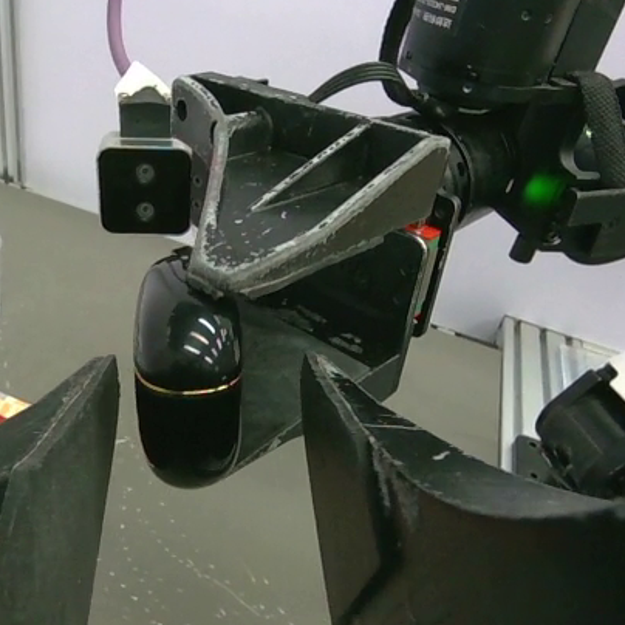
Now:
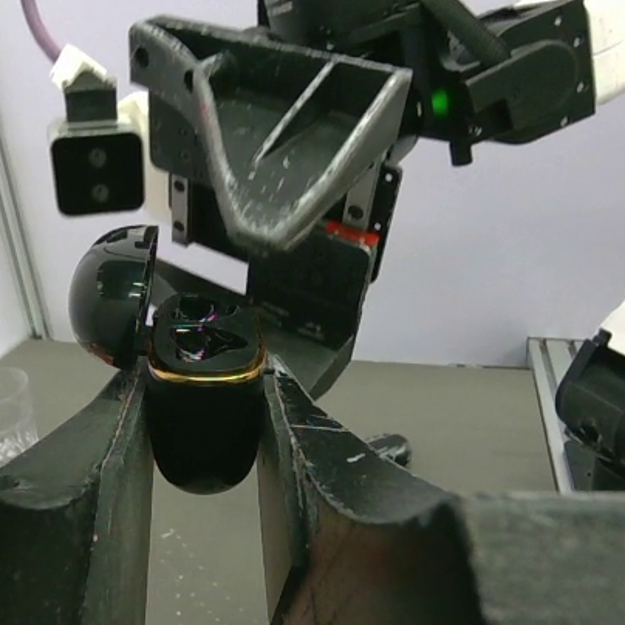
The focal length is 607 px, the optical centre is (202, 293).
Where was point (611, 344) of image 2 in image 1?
[614, 383]
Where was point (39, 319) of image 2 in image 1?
[13, 157]
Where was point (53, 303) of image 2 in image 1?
[32, 148]
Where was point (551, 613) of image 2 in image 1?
on the gripper
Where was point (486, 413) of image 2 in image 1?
[450, 386]
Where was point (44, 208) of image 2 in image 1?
[45, 40]
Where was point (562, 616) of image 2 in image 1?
on the gripper
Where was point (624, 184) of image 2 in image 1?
out of view
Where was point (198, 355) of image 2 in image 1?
moved
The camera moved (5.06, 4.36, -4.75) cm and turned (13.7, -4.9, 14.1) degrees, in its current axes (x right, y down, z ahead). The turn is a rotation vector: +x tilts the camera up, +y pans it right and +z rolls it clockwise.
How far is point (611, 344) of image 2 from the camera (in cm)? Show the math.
In image 1: (614, 383)
Lens distortion: small
Corrected for the turn = (614, 383) rotated by (-13.7, 4.9, -14.1) degrees = (747, 424)
Shift in x = 747 − 611 = 136 px
Pixels from centre = 747 − 202 = 545 px
Depth = (focal length × move right − pixels from centre × move ahead) / shift = (607 × 5.06 − 545 × (-4.75)) / 136 = (3071.42 − (-2588.75)) / 136 = 5660.17 / 136 = 41.6 cm
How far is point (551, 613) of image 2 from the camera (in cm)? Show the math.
In image 1: it moves with the camera, so can't triangulate
Depth ≈ 3.0 cm
